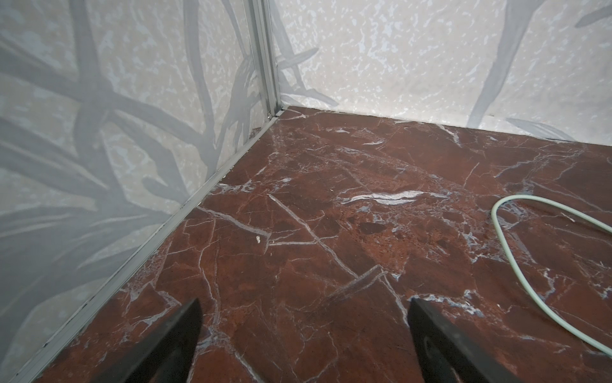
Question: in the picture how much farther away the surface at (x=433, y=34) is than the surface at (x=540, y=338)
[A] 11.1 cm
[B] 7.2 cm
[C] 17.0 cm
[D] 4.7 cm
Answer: [C] 17.0 cm

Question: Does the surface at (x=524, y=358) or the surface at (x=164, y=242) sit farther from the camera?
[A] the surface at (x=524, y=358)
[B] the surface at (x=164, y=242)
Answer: [B] the surface at (x=164, y=242)

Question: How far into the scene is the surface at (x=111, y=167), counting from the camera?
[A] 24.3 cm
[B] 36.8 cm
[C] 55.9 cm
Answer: [A] 24.3 cm

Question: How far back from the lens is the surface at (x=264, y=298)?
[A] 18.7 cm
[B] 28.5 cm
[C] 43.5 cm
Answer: [A] 18.7 cm

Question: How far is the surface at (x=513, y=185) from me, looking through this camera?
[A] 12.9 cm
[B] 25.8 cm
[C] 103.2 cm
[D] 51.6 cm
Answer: [B] 25.8 cm

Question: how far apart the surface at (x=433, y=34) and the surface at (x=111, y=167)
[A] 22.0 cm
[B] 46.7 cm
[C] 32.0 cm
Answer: [B] 46.7 cm

